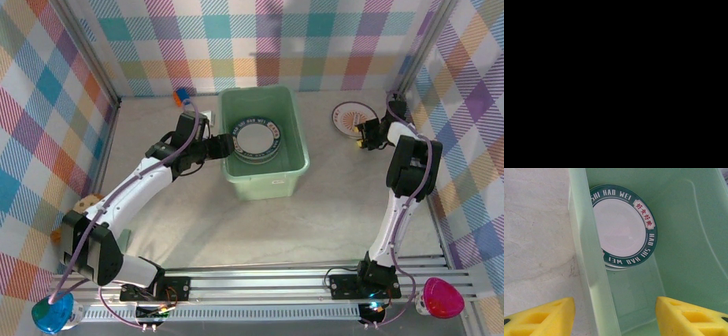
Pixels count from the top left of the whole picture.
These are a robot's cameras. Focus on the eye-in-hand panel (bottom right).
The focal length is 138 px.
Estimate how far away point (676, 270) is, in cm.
31.8
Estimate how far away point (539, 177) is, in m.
0.30
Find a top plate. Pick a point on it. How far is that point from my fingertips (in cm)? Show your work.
Where the fingertips would meet: pixel (615, 304), depth: about 9.3 cm
Top plate: pixel (623, 227), depth: about 30.7 cm
Ahead = object depth - fingertip depth = 30.7 - 9.3 = 21.4 cm
Right of the fingertips: about 2.0 cm
Down from the fingertips: about -9.0 cm
Straight-line distance = sqrt(ahead^2 + right^2 + down^2) = sqrt(21.4^2 + 2.0^2 + (-9.0)^2) = 23.3 cm
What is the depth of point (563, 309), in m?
0.07
